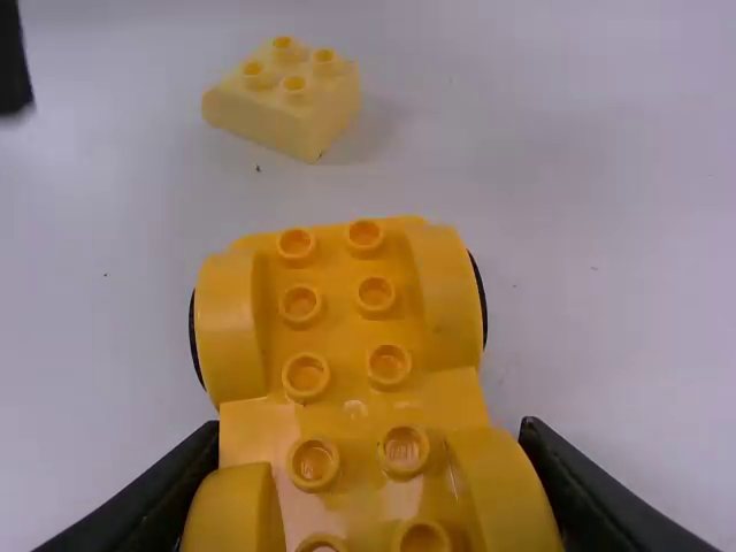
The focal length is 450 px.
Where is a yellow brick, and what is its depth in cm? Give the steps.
Pixel: (281, 101)
Edges: (233, 72), (354, 120)
Span in pixels = sqrt((354 - 233)**2 + (120 - 72)**2) = 130 px
Physical span ~ 4.4 cm
Distance from the camera = focal length * physical span / span in pixels = 450 * 4.4 / 130 = 15.2 cm
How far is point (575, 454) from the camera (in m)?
0.07
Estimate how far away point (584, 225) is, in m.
0.14
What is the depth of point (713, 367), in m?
0.11
